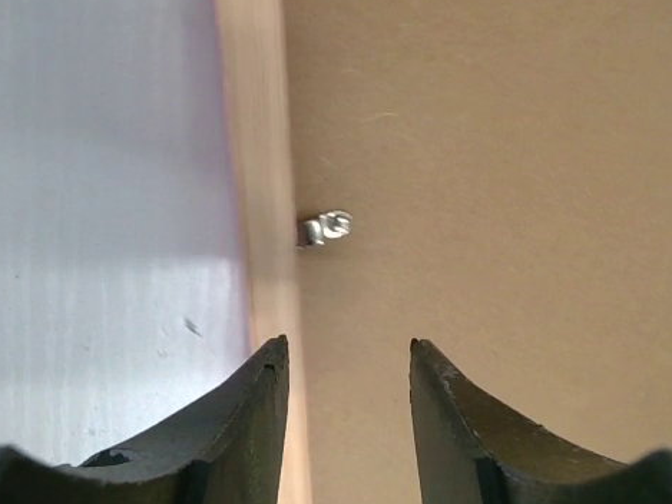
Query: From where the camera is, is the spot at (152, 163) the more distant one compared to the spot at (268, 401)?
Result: yep
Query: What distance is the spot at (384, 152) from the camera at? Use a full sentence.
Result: The scene depth at the spot at (384, 152) is 16.9 cm.
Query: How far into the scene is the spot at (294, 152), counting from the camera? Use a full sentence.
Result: From the lens, the spot at (294, 152) is about 16.3 cm away.
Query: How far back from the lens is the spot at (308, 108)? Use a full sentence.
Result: The spot at (308, 108) has a depth from the camera of 16.0 cm.
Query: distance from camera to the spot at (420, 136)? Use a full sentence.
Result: In this image, the depth of the spot at (420, 136) is roughly 17.0 cm.
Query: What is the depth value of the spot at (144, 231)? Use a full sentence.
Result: The camera's distance to the spot at (144, 231) comes out to 16.1 cm.
